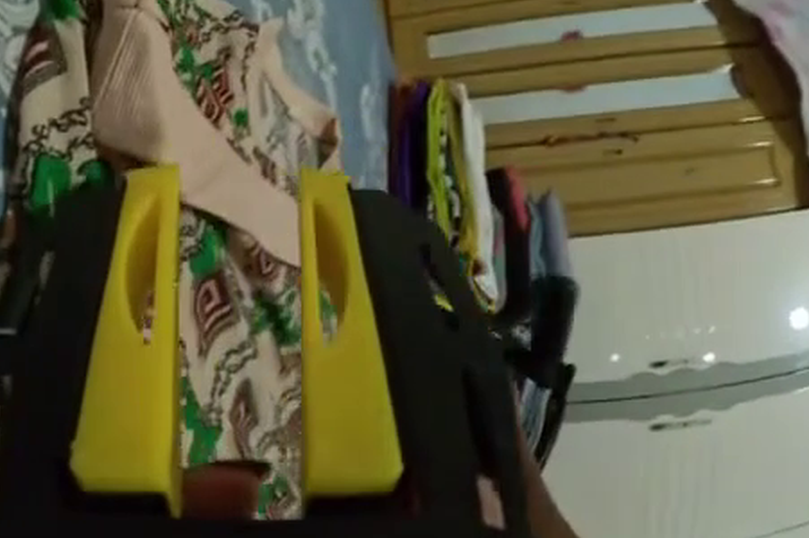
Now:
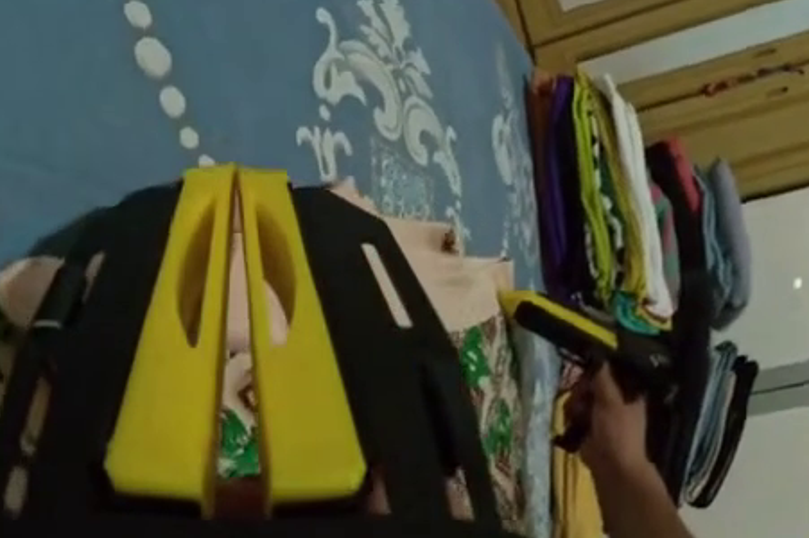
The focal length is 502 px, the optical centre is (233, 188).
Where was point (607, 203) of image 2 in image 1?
[448, 181]
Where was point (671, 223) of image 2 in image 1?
[501, 232]
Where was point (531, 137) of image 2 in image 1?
[390, 120]
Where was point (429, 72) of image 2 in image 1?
[325, 16]
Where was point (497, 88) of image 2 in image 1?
[369, 69]
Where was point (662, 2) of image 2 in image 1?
[519, 65]
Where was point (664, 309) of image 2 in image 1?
[490, 291]
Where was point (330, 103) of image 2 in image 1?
out of view
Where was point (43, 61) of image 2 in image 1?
out of view
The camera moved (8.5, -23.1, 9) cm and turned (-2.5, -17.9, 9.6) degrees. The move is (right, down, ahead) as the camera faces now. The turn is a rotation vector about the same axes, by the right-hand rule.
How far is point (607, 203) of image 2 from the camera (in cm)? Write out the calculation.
Match in image 1: (448, 181)
Lens distortion: too large to triangulate
Depth ≈ 96.3 cm
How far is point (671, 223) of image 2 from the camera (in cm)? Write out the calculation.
Match in image 1: (501, 232)
Lens distortion: too large to triangulate
Depth ≈ 133.8 cm
